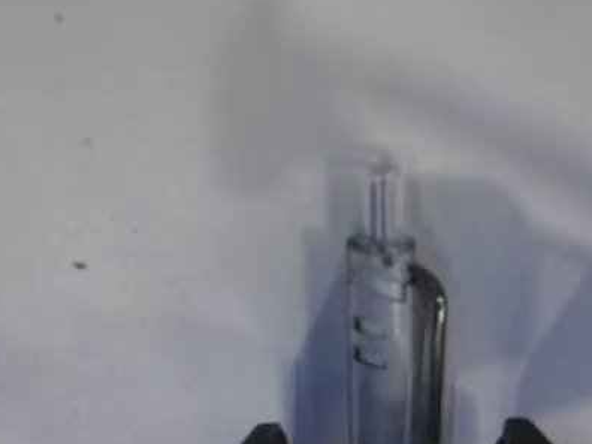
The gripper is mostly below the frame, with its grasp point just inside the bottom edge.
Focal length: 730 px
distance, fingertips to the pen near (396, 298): 2.6 cm
